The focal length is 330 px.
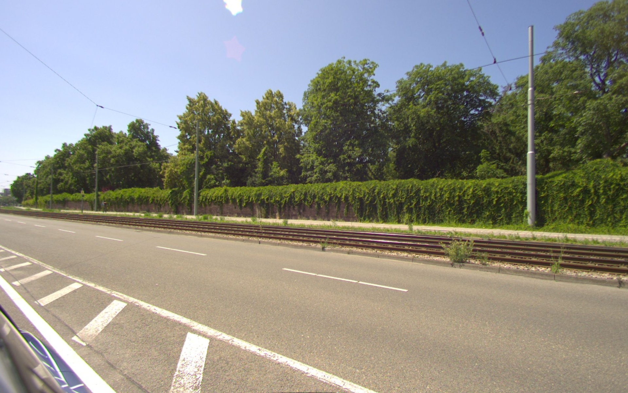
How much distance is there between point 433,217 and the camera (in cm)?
2039

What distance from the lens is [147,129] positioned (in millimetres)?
67072

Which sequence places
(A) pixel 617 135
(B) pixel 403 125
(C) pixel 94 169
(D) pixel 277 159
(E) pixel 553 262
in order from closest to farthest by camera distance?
(E) pixel 553 262
(A) pixel 617 135
(B) pixel 403 125
(D) pixel 277 159
(C) pixel 94 169

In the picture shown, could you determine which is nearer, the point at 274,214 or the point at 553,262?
the point at 553,262

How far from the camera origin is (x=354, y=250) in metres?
10.4

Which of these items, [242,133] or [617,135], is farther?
[242,133]

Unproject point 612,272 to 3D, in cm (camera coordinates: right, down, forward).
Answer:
(669, 166, 719)

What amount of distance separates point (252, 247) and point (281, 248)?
108 cm

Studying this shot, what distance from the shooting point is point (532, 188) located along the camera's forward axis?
16.8 metres

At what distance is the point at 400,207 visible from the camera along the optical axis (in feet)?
71.6

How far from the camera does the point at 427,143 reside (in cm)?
2685

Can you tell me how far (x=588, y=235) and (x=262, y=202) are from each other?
75.8ft

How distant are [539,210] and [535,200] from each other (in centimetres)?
57

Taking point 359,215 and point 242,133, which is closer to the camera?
point 359,215

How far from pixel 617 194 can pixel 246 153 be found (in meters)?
32.6

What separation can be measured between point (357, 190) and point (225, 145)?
22338 mm

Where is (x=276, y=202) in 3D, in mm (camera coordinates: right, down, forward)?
(-2910, 617, 29129)

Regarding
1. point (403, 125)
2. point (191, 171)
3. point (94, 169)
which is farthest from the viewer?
point (94, 169)

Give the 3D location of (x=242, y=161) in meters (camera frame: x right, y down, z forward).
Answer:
(-8.25, -4.05, 40.29)

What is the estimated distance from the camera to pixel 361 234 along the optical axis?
1678cm

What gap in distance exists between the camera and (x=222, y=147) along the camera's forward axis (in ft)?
144

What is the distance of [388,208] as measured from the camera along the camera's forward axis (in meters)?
22.4

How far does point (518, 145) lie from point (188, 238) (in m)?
41.4
